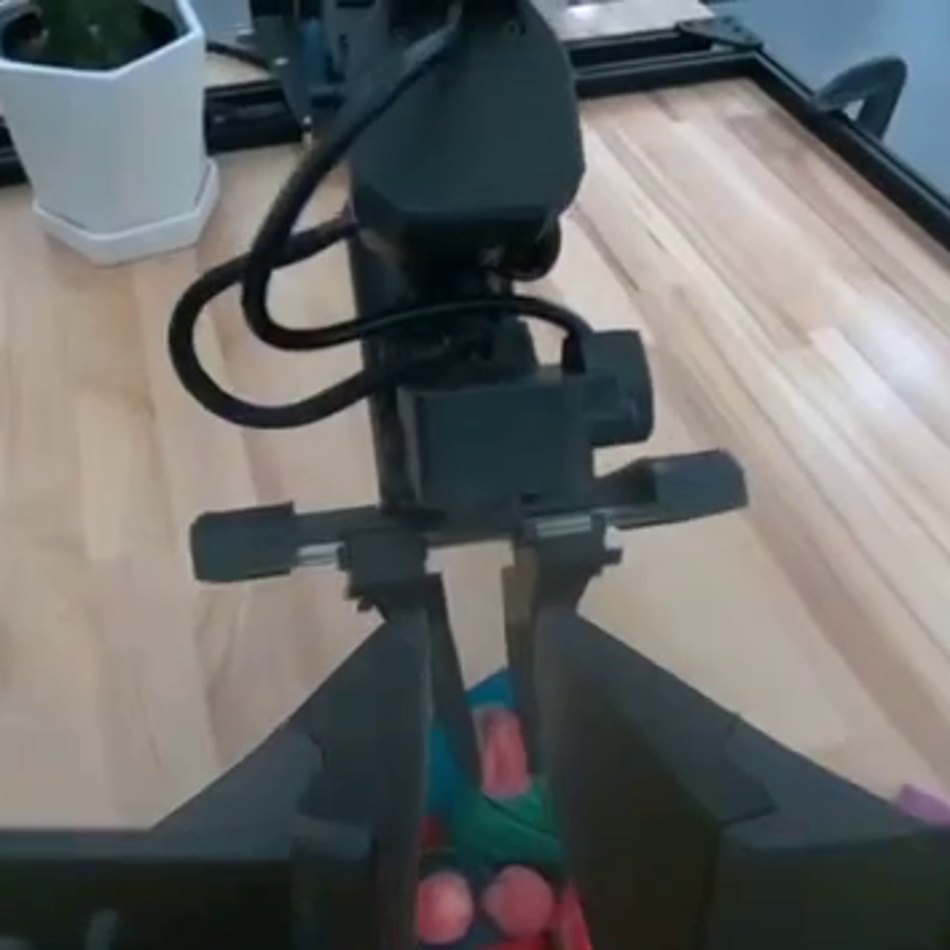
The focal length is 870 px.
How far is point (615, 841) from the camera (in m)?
0.080
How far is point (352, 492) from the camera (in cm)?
48.2
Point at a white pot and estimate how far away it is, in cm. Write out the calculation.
Pixel: (106, 124)
Edges: (13, 135), (203, 120)
Size in pixels = √((203 − 13)² + (135 − 120)²) = 191 px
Actual size ≈ 11.8 cm
Distance = focal length × actual size / size in pixels = 870 × 11.8 / 191 = 53.7 cm
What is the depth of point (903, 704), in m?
0.406
